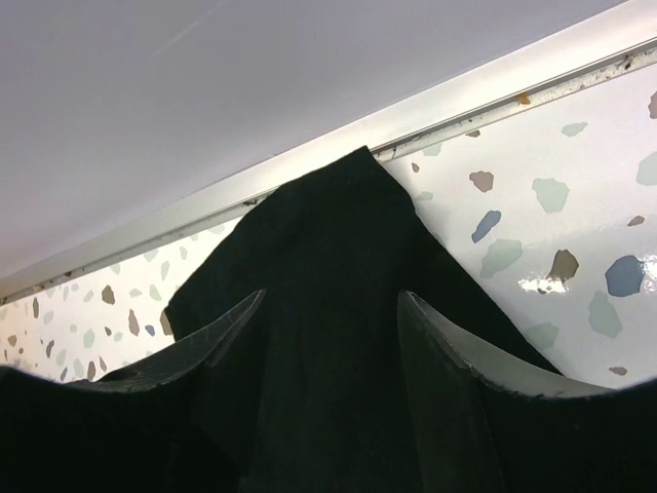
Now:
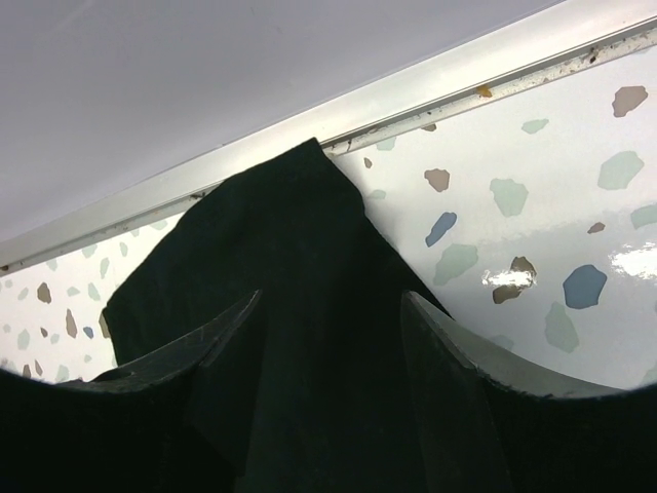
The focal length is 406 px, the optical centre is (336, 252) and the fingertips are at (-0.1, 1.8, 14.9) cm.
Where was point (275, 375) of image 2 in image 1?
[330, 365]
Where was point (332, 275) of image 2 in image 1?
[384, 270]
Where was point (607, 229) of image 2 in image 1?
[646, 222]
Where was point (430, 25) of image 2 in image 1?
[472, 40]
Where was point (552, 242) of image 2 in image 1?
[594, 236]
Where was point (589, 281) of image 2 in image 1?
[630, 271]
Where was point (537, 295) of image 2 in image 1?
[580, 285]
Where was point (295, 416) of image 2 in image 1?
[349, 403]
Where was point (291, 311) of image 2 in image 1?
[344, 305]
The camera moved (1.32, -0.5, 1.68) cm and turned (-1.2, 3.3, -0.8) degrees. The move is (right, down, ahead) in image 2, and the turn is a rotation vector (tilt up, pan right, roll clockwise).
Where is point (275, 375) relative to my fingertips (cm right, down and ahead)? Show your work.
Match in image 1: (330, 365)
Lens distortion: small
Without the rotation = (330, 365) rotated by (1.2, -3.3, 0.8) degrees = (305, 356)
Disparity in x = 305 − 275 = 30 px
Pixels from centre = 305 − 336 = -31 px
Depth = (focal length × move right − pixels from centre × move ahead) / disparity = (406 × 1.32 − (-31) × 1.68) / 30 = (535.92 − (-52.08)) / 30 = 588 / 30 = 19.6 cm
Right of the camera = (x − centre x) × depth / focal length = (275 − 336) × 19.6 / 406 = -2.9 cm
Down from the camera = (y − centre y) × depth / focal length = (375 − 252) × 19.6 / 406 = 5.9 cm
Offset = (right, down, depth) − fingertips = (-2.9, 5.9, 19.6) − (-0.1, 1.8, 14.9) = (-2.8, 4.1, 4.7) cm
Between the fingers? no
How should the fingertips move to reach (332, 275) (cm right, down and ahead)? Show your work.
Match in image 1: (384, 270)
Lens distortion: small
Without the rotation = (384, 270) rotated by (1.2, -3.3, 0.8) degrees = (360, 262)
Disparity in x = 360 − 332 = 28 px
Pixels from centre = 360 − 336 = 24 px
Depth = (focal length × move right − pixels from centre × move ahead) / disparity = (406 × 1.32 − 24 × 1.68) / 28 = (535.92 − 40.32) / 28 = 495.6 / 28 = 17.7 cm
Right of the camera = (x − centre x) × depth / focal length = (332 − 336) × 17.7 / 406 = -0.2 cm
Down from the camera = (y − centre y) × depth / focal length = (275 − 252) × 17.7 / 406 = 1.0 cm
Offset = (right, down, depth) − fingertips = (-0.2, 1.0, 17.7) − (-0.1, 1.8, 14.9) = (-0.1, -0.8, 2.8) cm
Between the fingers? no
